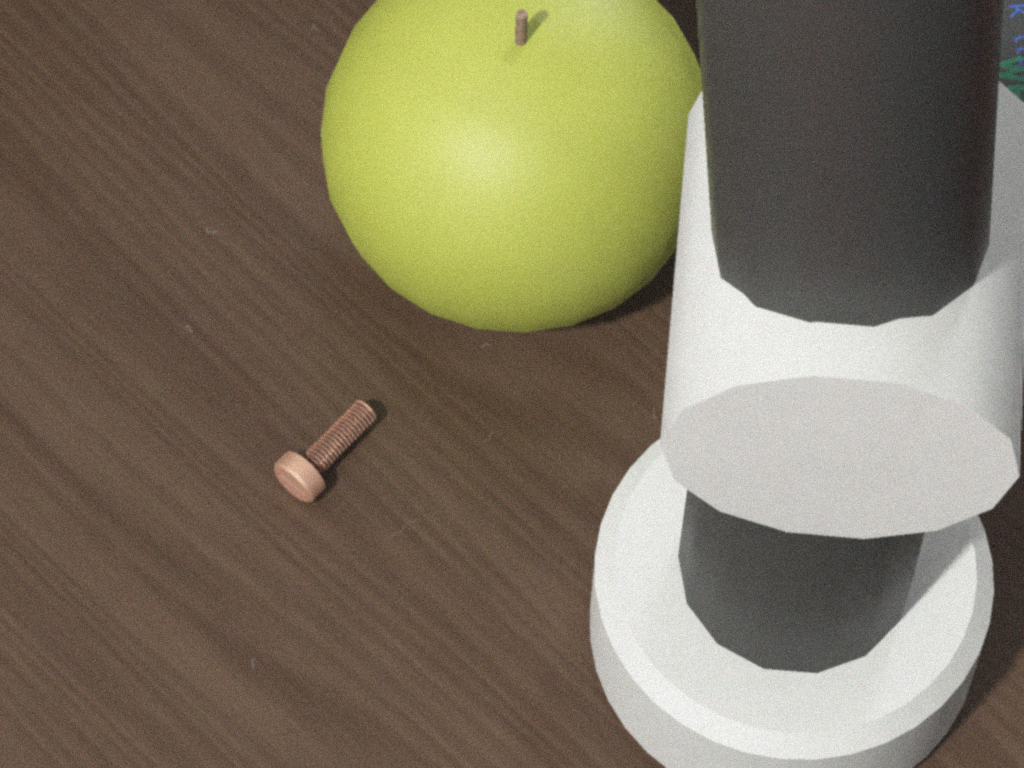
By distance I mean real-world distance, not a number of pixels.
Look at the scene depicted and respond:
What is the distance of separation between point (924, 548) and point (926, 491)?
0.116 m

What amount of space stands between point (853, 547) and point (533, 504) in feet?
0.403

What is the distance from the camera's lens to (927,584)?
814 millimetres

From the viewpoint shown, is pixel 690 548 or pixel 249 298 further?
pixel 249 298

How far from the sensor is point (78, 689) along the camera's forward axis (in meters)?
0.837

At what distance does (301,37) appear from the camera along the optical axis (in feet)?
2.996

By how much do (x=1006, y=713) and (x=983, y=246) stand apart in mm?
183

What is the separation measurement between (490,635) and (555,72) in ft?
0.398

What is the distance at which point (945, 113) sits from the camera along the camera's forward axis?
2.039 ft

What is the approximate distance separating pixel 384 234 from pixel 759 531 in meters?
0.124

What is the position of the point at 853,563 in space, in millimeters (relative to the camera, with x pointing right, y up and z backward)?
(65, -34, -760)

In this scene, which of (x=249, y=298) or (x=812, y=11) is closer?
(x=812, y=11)

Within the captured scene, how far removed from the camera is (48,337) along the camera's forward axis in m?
0.876

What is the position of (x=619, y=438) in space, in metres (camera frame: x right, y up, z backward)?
(0.024, -0.012, -0.867)

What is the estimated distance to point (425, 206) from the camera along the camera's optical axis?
823 millimetres

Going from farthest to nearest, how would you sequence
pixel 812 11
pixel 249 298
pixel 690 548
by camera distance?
pixel 249 298 → pixel 690 548 → pixel 812 11

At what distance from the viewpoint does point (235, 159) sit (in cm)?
89.8

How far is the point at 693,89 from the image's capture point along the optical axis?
0.840m

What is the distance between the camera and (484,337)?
87.8cm

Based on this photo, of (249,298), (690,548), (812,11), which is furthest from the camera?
(249,298)

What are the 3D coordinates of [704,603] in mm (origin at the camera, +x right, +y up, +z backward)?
(39, -44, -800)

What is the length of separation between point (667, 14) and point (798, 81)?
24.5cm
